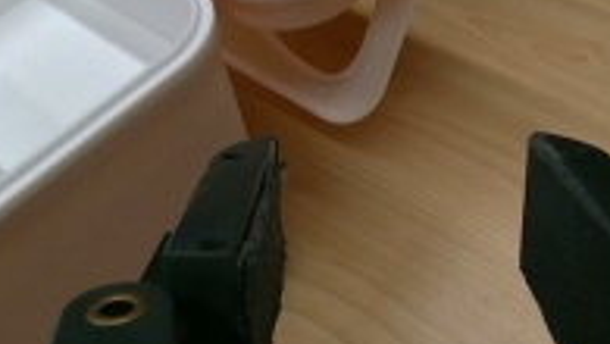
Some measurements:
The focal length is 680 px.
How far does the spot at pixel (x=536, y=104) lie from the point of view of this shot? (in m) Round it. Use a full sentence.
The range from the camera to the spot at pixel (x=536, y=104) is 0.31 metres.

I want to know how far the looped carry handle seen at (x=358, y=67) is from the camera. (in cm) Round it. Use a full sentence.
The estimated depth of the looped carry handle seen at (x=358, y=67) from the camera is 27 centimetres.

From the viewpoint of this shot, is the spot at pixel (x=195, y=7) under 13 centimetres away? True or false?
false

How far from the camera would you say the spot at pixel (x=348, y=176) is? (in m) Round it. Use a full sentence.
The camera is separated from the spot at pixel (x=348, y=176) by 0.31 metres.

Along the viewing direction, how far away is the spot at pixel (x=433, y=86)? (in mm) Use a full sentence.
The distance between the lens and the spot at pixel (x=433, y=86) is 331 millimetres.

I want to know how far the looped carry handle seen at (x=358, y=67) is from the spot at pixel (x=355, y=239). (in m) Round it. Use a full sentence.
The estimated distance from the spot at pixel (x=355, y=239) to the looped carry handle seen at (x=358, y=67) is 0.07 metres.

